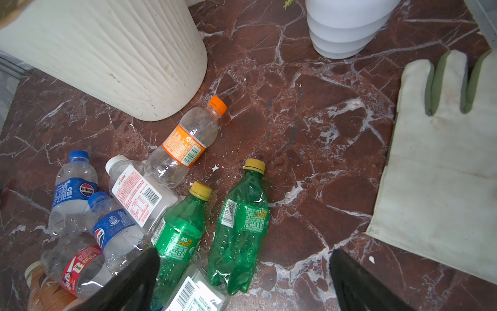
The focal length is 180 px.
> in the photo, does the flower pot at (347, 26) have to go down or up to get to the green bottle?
down
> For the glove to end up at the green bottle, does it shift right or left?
left
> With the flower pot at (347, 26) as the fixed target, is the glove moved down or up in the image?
up
